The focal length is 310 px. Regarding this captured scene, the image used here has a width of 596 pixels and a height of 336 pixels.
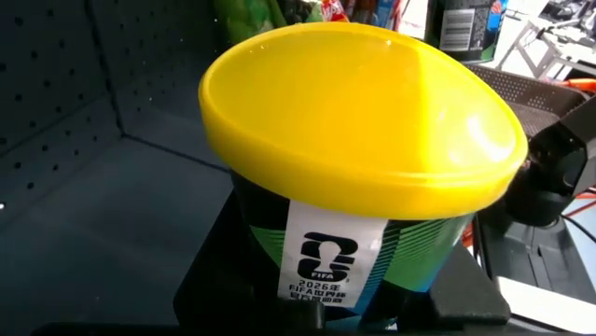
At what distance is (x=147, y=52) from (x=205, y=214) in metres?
0.181

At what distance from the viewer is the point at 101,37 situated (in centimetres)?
25.6

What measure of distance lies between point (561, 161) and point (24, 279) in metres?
0.547

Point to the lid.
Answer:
(363, 103)

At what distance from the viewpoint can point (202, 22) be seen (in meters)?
0.413

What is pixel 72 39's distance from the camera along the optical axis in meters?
0.234

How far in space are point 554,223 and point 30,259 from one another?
1.937ft

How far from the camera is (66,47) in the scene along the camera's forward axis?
232mm

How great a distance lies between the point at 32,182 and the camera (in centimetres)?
24.6

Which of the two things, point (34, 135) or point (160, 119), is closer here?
point (34, 135)

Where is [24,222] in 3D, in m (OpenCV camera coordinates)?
(-0.220, 0.044, 0.242)

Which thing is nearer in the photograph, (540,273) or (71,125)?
(71,125)

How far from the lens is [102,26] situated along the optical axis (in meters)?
0.254

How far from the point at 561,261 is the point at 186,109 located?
0.532m

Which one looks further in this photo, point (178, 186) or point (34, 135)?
point (178, 186)

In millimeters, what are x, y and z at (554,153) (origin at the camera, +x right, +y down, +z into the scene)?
(322, -18, 380)

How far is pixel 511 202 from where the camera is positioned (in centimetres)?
41.0

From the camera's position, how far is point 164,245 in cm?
25.6
